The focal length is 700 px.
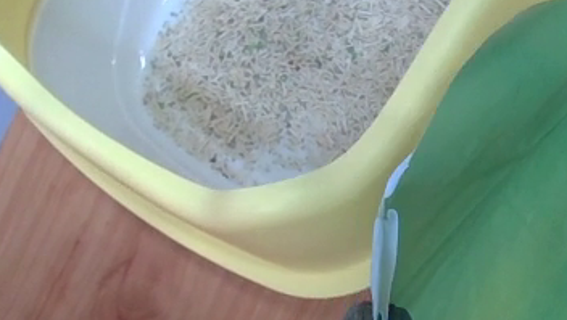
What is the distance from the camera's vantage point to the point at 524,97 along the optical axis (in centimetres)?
15.4

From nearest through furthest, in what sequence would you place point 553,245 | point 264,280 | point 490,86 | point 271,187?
1. point 490,86
2. point 553,245
3. point 271,187
4. point 264,280

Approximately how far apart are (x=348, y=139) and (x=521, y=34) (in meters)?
0.278

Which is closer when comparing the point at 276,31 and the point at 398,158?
the point at 398,158

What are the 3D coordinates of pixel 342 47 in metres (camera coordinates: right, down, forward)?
(0.038, -0.069, 0.442)

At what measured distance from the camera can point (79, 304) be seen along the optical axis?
0.490m

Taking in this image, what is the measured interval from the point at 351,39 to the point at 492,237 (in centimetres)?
29.1

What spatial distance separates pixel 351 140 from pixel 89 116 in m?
0.159

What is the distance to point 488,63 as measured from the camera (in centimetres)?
15.2

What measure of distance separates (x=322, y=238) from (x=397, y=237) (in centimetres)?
15.8

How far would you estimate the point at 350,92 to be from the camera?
1.431 ft

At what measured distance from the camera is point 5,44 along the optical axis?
372mm

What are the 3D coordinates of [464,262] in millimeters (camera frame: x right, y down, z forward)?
(43, 24, 160)

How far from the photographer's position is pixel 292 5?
45.8cm

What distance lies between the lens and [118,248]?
48.6cm

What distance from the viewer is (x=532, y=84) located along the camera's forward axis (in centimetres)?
15.5

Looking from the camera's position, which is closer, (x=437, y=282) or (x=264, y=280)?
(x=437, y=282)

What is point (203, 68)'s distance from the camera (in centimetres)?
47.3

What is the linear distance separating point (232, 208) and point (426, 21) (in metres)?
0.203

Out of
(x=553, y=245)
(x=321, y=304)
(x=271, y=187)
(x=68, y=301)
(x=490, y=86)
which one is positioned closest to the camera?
(x=490, y=86)

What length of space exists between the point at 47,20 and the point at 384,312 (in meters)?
0.353

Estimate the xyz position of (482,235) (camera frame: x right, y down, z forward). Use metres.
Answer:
(0.048, 0.018, 0.163)

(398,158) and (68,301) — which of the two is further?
(68,301)
